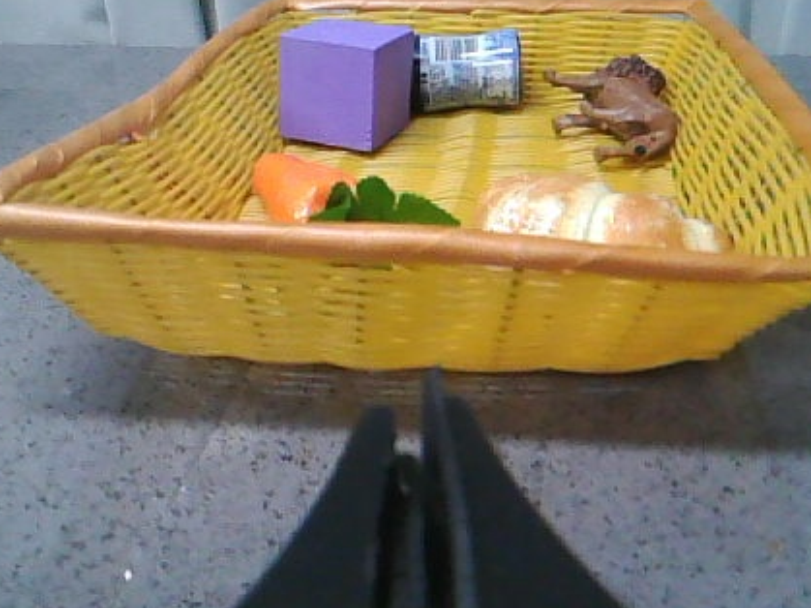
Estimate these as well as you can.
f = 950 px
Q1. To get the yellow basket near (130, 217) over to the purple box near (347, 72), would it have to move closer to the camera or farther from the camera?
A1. farther

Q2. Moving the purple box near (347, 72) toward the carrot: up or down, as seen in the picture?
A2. down

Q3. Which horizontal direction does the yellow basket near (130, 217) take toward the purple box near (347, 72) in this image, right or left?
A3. right

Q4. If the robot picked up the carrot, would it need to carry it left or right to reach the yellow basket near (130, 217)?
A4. left

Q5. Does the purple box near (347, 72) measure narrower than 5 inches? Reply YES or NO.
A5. YES

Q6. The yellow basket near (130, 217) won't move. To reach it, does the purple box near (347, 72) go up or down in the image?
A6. down

